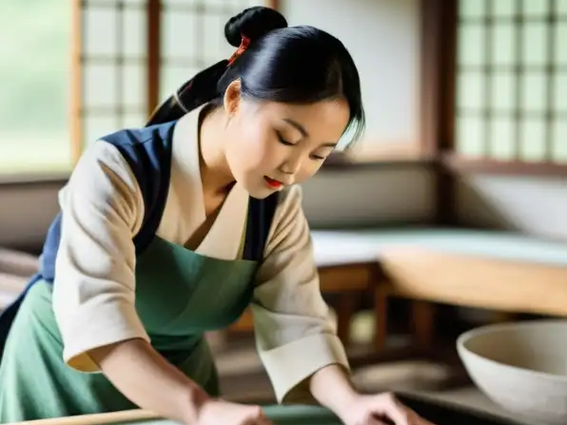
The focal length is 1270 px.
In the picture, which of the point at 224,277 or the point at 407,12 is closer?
the point at 224,277

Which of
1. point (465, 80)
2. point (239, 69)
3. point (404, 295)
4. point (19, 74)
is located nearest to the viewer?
point (239, 69)

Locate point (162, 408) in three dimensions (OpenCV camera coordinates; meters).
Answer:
(-0.17, 0.27, 1.74)

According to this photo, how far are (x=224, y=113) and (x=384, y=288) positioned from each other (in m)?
3.85

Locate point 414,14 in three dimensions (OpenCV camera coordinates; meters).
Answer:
(0.73, -1.10, 7.11)

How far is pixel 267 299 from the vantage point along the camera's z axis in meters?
2.15

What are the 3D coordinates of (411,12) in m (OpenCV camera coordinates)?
(0.71, -1.11, 7.11)

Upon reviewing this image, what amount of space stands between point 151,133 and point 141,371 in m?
0.46

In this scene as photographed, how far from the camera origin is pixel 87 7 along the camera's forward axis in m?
5.93

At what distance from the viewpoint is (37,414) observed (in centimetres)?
221

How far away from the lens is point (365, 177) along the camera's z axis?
687 cm

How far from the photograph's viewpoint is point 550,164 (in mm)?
6611

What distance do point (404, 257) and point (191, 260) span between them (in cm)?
368

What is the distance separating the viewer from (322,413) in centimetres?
210

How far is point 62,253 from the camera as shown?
6.11 ft

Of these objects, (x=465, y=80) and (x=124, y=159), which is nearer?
(x=124, y=159)

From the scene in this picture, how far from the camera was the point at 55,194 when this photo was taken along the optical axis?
18.3 ft

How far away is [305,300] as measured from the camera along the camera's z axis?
212 cm

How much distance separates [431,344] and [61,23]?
13.2m

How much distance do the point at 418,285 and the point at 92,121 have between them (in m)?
1.76

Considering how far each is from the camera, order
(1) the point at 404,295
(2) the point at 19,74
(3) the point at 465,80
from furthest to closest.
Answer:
(2) the point at 19,74
(3) the point at 465,80
(1) the point at 404,295

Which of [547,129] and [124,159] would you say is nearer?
[124,159]

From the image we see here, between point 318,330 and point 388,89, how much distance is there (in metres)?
5.18
